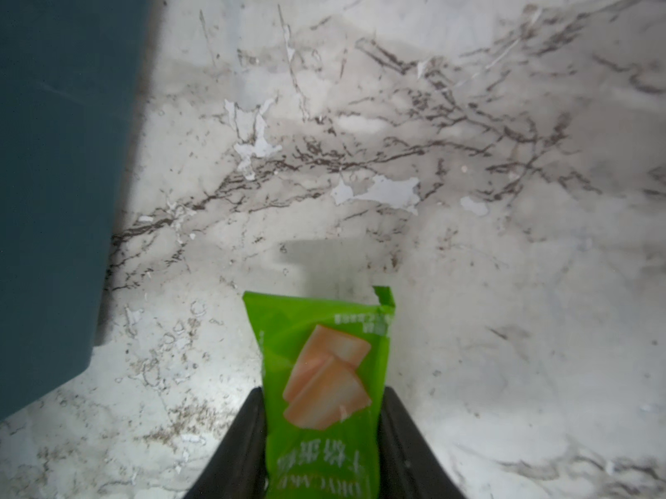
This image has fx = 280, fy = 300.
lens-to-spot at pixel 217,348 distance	114 mm
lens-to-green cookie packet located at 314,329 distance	89 mm
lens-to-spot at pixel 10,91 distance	63 mm
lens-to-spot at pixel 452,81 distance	103 mm
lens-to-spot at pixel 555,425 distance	111 mm
